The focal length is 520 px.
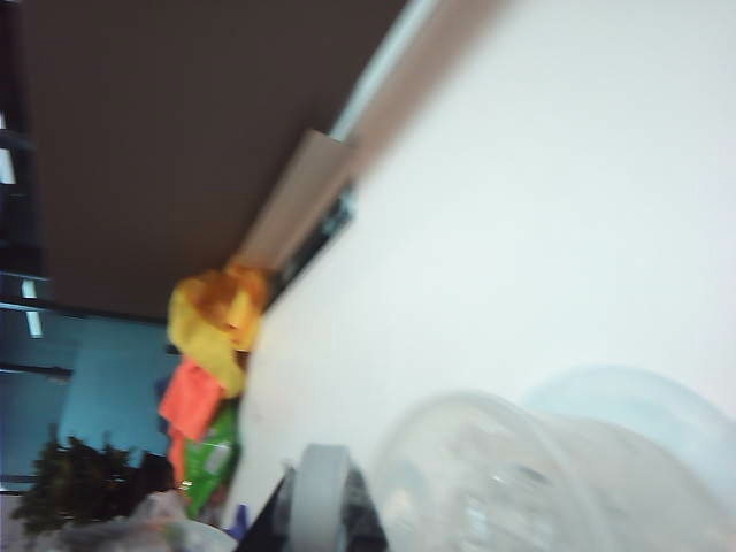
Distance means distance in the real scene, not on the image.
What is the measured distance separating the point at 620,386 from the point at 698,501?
0.180 feet

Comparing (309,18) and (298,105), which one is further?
(298,105)

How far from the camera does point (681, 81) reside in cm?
22.6

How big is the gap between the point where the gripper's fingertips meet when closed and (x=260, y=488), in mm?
630

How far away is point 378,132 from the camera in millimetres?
535

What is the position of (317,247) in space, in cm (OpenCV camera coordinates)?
(-7.0, -3.3, 64.8)

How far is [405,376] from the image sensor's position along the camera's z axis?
1.270 ft

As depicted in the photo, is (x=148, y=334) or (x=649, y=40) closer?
(x=649, y=40)

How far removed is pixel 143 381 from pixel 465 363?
2955 mm

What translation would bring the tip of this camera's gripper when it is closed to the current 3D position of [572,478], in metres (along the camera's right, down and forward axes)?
(0.065, 0.021, 0.054)

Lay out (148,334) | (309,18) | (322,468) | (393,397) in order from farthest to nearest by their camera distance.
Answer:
1. (148,334)
2. (309,18)
3. (393,397)
4. (322,468)

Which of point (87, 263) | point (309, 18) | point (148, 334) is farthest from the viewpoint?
point (148, 334)

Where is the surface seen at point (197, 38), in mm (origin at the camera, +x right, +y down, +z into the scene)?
(-167, -223, 496)

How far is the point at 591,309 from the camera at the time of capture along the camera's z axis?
0.244 meters

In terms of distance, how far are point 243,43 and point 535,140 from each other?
328 millimetres

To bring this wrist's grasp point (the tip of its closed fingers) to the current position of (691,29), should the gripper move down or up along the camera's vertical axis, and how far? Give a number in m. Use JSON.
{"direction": "up", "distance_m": 0.143}

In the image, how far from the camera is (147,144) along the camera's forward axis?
0.632 meters

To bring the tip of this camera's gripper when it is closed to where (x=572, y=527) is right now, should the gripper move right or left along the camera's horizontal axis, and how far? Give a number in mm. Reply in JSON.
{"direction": "right", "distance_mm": 63}

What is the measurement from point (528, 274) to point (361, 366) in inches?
8.42

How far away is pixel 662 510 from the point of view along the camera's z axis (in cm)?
16.8

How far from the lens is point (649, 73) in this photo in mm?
242

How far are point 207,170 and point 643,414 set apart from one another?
0.605 m

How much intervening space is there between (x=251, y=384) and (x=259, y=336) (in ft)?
0.249

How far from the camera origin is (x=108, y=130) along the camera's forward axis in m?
0.608

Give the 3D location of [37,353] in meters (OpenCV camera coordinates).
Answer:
(-2.738, 0.644, 4.265)

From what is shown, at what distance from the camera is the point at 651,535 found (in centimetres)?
15.9
